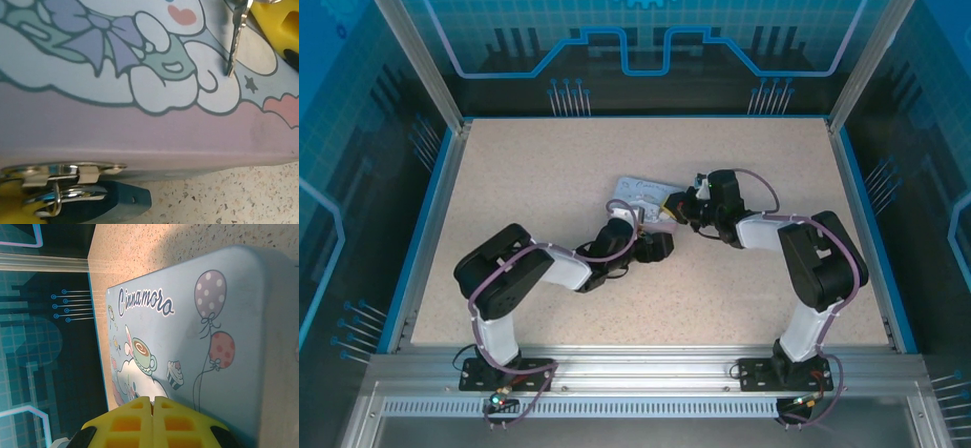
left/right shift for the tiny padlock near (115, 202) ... left: 0.02m
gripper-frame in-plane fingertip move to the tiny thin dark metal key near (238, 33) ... right: 0.01m; up: 0.06m
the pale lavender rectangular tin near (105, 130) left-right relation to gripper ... left
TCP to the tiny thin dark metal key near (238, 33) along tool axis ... 0.01m
